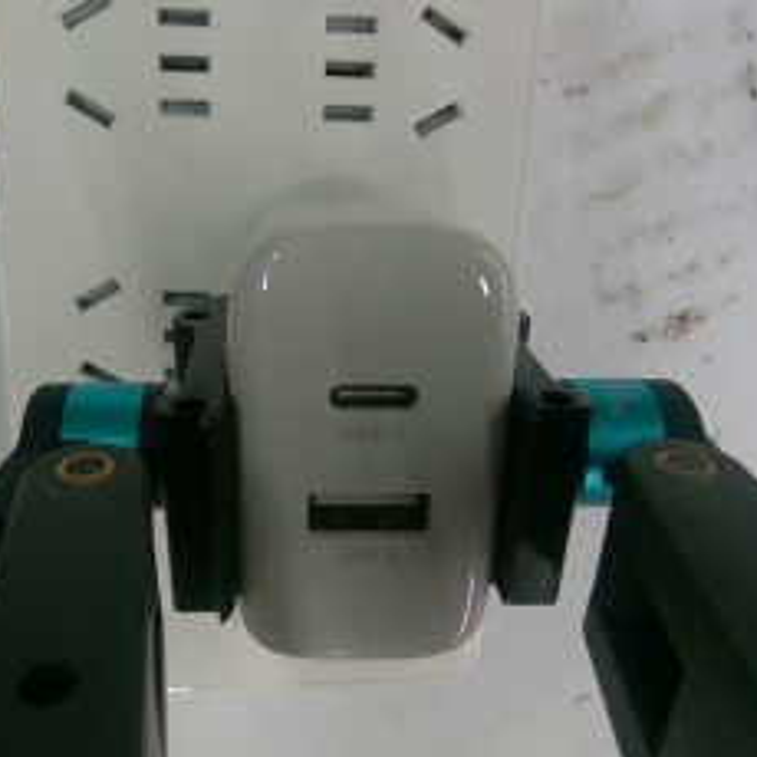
(1) If you slide a sheet of paper up over the printed photo from its bottom edge, which of the white USB charger at (363,445) or the white power strip at (248,149) gets hidden first?
Solution: the white USB charger
(2) Which way should the wrist camera pan, left or right, to push the white power strip at (248,149) out of the image soonest?
Solution: right
(3) Which way would you flick the white USB charger at (363,445), right or left from the camera's view, to widen its gap to the white power strip at (248,149)?
Solution: right
